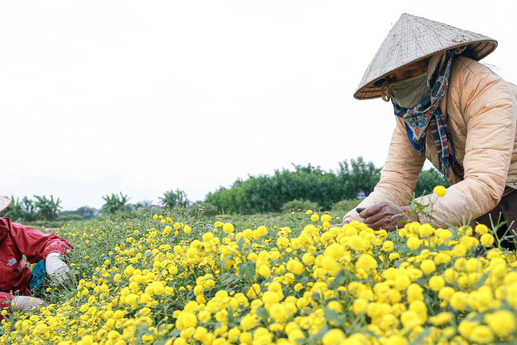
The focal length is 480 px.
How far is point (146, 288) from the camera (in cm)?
127.3
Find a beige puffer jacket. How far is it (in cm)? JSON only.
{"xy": [515, 157], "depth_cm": 144.3}
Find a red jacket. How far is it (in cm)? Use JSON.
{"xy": [3, 268], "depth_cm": 209.1}
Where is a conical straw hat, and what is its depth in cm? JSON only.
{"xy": [418, 47], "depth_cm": 138.4}
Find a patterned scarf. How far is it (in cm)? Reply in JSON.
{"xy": [433, 120], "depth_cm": 150.8}
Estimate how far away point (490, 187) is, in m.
1.285
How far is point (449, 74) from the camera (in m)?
1.419
